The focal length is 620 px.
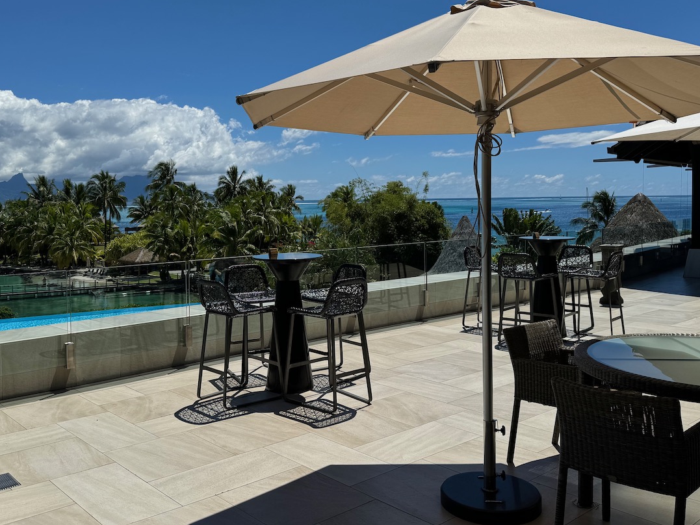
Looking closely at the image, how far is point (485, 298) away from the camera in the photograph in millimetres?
3046

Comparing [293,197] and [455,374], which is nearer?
[455,374]

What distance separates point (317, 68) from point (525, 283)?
7.21m

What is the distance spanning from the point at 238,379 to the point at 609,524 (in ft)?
10.6

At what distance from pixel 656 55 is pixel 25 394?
5.11 meters

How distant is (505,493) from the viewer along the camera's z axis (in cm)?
322

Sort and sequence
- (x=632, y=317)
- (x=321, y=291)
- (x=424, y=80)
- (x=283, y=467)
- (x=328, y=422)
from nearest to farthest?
(x=424, y=80)
(x=283, y=467)
(x=328, y=422)
(x=321, y=291)
(x=632, y=317)

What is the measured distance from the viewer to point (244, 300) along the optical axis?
518 centimetres

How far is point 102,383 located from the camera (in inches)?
218

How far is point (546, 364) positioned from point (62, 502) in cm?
262

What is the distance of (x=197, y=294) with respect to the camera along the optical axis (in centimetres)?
618

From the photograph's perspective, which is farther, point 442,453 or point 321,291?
point 321,291

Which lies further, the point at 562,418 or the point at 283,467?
the point at 283,467

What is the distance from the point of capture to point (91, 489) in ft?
11.0

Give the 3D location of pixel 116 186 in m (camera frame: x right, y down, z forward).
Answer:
(-28.65, -9.34, 73.71)

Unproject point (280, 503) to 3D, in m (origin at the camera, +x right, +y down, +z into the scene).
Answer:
(-0.36, 1.23, 3.24)

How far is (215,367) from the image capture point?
19.8ft

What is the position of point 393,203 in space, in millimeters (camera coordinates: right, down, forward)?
(3407, -4701, 49409)

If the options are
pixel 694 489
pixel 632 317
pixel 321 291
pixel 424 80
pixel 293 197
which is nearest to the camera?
pixel 694 489

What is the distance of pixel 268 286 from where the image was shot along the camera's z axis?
19.7ft

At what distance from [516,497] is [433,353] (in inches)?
139

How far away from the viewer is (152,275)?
6062 mm

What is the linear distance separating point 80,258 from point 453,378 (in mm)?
52004
